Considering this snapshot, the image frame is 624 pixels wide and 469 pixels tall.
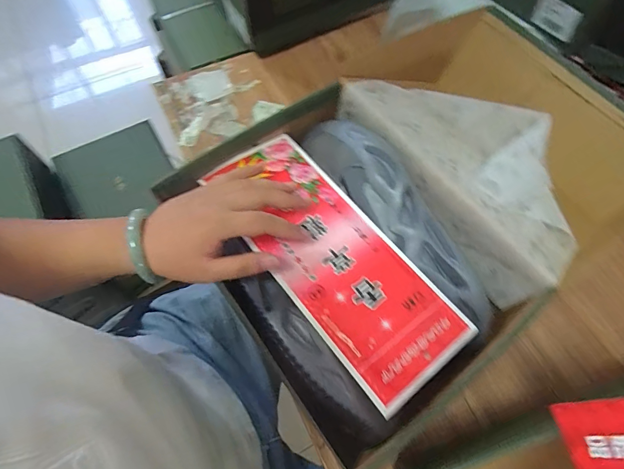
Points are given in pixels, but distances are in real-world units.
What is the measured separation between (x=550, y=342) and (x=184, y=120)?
0.585m

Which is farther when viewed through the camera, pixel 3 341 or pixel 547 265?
pixel 547 265

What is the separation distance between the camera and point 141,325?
531 mm

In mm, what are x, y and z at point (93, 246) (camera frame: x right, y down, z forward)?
(-184, 11, 333)

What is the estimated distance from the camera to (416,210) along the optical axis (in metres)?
0.400

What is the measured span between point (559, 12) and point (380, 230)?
0.462 meters

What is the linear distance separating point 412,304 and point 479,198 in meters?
0.135

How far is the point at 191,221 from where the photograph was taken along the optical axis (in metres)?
0.329

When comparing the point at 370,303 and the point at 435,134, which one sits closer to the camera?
the point at 370,303

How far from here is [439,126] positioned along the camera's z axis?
45.9 centimetres

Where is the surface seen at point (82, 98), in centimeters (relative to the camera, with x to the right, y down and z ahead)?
(-128.0, -75.9, 220.8)

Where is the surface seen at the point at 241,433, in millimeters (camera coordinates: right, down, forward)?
(-72, 203, 399)

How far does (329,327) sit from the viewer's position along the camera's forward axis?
13.33 inches

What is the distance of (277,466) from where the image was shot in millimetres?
456

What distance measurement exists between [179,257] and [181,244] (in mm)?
11

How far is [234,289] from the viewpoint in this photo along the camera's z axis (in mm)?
374

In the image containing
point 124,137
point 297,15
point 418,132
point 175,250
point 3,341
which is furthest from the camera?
point 124,137

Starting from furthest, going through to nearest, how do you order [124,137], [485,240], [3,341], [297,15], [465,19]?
1. [124,137]
2. [297,15]
3. [465,19]
4. [485,240]
5. [3,341]

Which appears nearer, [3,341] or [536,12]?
[3,341]

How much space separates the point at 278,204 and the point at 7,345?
0.689 feet

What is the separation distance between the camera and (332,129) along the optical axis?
1.494 feet

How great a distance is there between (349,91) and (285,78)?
0.750ft

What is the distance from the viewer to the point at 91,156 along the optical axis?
1.036m
